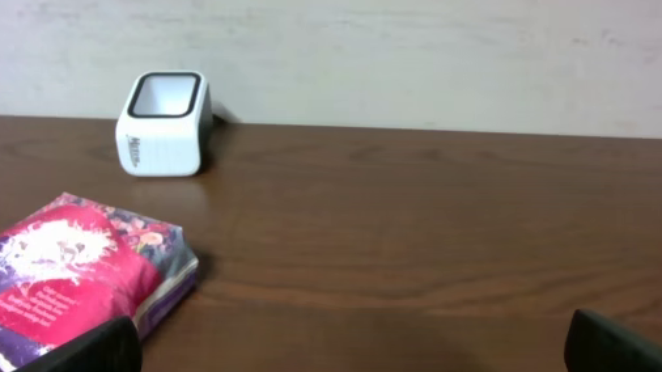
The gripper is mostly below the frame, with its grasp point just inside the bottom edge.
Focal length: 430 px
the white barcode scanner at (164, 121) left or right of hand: left
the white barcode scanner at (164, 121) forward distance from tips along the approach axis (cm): 37.1
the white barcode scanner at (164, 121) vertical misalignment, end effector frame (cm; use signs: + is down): 4.1
